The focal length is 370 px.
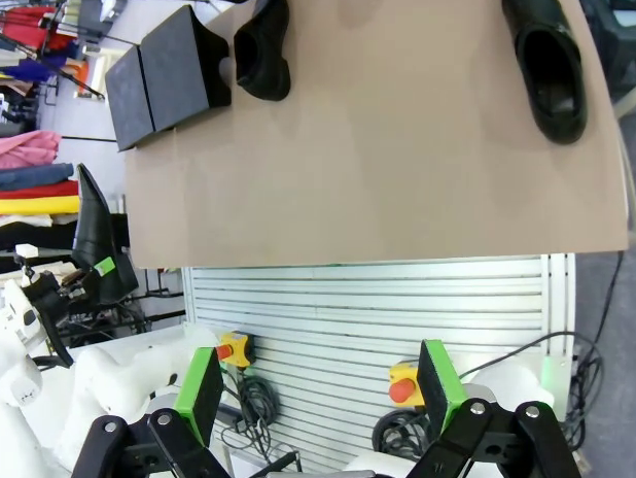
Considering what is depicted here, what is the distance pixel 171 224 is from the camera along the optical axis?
907mm

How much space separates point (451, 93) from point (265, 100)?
362 millimetres

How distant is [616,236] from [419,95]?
340mm

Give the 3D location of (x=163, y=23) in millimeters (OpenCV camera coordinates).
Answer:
(-349, -490, 698)

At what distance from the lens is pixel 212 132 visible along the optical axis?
786mm

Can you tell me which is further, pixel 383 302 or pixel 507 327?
pixel 383 302

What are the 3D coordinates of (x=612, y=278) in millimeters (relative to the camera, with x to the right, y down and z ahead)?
(999, 129, 982)

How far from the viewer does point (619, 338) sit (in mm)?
965

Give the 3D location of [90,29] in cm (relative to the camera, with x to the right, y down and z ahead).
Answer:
(-222.1, -206.5, 276.5)

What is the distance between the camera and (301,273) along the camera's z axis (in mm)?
842

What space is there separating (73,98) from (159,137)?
437.9 cm

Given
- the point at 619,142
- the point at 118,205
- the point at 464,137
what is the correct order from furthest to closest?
the point at 118,205, the point at 464,137, the point at 619,142

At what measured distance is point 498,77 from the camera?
1.435 ft

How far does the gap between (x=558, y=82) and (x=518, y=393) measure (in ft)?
1.588

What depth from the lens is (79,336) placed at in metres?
2.857

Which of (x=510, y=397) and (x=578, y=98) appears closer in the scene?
(x=578, y=98)

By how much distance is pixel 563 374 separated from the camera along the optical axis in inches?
19.85

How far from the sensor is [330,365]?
81.0cm

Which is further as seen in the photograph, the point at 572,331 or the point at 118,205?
the point at 118,205

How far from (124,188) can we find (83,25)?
6.365 ft

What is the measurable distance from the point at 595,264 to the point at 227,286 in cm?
119.6

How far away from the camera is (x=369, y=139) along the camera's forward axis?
1.852 feet

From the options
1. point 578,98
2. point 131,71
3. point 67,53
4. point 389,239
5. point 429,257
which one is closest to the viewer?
point 578,98
